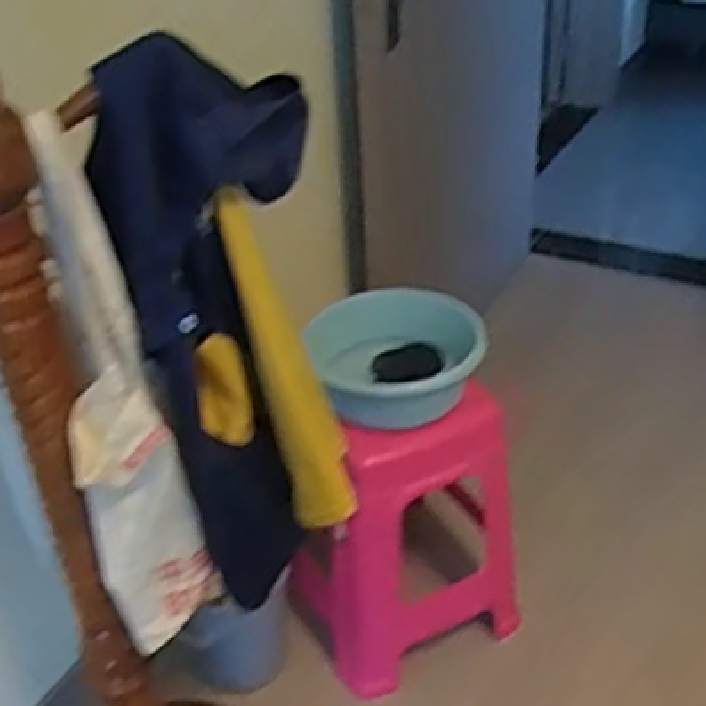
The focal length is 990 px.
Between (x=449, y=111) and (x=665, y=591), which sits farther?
(x=449, y=111)

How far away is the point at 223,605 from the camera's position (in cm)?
150.5

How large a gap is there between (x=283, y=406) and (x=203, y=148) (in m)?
0.248

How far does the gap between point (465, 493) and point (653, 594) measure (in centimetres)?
44.9

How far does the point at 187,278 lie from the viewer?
87.5 centimetres

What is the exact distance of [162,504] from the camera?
3.291 ft

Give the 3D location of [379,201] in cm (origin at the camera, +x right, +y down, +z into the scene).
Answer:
(5.0, -29.5, 195.4)

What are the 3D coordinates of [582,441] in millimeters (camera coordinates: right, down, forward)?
(473, 185, 2082)

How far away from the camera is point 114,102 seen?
0.849m

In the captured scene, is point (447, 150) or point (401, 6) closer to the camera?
point (401, 6)

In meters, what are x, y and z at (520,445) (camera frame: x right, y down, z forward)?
(0.346, 0.194, 2.082)

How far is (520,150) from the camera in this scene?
263.4 centimetres

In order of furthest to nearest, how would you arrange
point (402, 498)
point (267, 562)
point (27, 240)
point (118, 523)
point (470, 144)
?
point (470, 144)
point (402, 498)
point (267, 562)
point (118, 523)
point (27, 240)

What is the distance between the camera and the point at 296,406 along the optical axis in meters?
0.924

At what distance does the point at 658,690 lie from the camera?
157.7 cm

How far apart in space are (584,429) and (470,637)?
0.624 m

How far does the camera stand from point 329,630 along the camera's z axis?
1.592 meters

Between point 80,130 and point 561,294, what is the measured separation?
5.446 feet

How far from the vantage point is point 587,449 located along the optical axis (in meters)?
2.059

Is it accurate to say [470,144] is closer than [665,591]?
No

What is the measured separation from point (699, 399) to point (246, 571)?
4.351 feet

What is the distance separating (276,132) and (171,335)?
0.204 meters

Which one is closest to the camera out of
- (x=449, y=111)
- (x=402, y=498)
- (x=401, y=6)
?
(x=402, y=498)
